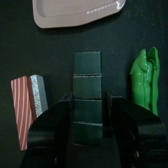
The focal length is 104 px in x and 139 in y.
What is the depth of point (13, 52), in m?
0.178
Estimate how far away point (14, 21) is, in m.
0.181
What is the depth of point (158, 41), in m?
0.151
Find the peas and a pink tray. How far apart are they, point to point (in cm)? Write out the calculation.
Peas: at (146, 76), depth ≈ 12.9 cm
Pink tray: at (77, 13), depth ≈ 16.1 cm
Gap across the image ≈ 11.7 cm
Depth gap = 16.1 - 12.9 = 3.2 cm
Straight-line distance = √(gap across the image² + depth gap²) = √(11.7² + 3.2²) = 12.1 cm
